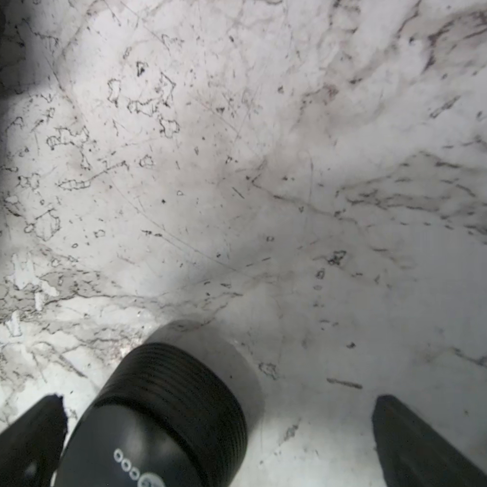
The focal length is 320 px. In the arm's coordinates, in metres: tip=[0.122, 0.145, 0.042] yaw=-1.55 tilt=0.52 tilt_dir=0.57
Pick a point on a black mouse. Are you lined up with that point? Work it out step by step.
Black mouse: at (155, 450)
Spot straight below the gripper: (250, 377)
Gap right in the image ≈ -0.025 m
Gap up in the image ≈ -0.014 m
Image right, in the arm's axes = (cos(yaw), sin(yaw)) = (cos(-1.55), sin(-1.55)) = (0.021, -1.000)
Image up, in the arm's axes = (-sin(yaw), cos(yaw)) = (1.000, 0.021)
Move = gap right · image right + gap up · image up = -0.025 · (0.021, -1.000) + (-0.014) · (1.000, 0.021) = (-0.015, 0.025) m
Goal = tip + move = (0.122, 0.145) + (-0.015, 0.025) = (0.107, 0.170) m
Length of the move = √((-0.015)² + 0.025²) = 0.029 m
Lined up (within 0.02 m)? 0.029 ≥ 0.02, so no
